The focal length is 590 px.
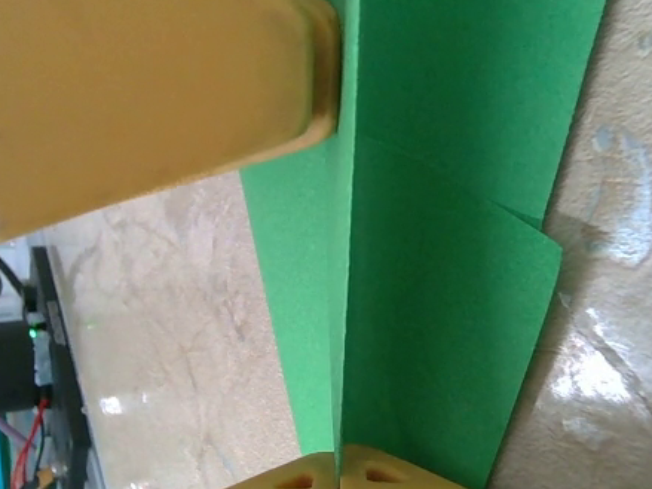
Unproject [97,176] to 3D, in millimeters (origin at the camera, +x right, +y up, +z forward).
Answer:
(-24, 7, 62)

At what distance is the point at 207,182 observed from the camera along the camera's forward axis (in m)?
0.16

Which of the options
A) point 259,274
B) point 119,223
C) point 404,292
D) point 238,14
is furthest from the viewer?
point 119,223

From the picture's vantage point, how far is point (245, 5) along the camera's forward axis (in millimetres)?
60

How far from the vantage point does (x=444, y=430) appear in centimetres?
8.1

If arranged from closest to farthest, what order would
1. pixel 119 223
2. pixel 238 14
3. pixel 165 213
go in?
pixel 238 14 → pixel 165 213 → pixel 119 223

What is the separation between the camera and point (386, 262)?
82mm

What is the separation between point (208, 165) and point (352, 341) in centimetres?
3.4

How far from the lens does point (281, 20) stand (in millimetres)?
62

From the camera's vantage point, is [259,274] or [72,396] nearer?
[259,274]

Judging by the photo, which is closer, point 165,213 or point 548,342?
point 548,342

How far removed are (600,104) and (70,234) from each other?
0.35 meters

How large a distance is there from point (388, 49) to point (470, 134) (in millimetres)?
15

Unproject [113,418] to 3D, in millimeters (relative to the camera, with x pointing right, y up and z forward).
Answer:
(-102, -84, 280)

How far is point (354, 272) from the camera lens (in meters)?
0.08

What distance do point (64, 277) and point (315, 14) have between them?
374 mm

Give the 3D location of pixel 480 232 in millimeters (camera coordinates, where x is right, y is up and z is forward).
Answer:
(20, 1, 74)

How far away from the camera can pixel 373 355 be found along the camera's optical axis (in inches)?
3.35

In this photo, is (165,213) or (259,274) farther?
(165,213)

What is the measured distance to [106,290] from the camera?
0.28 m

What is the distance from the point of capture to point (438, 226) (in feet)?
0.25

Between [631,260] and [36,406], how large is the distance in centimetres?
42.0

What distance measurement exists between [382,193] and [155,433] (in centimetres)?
17.5
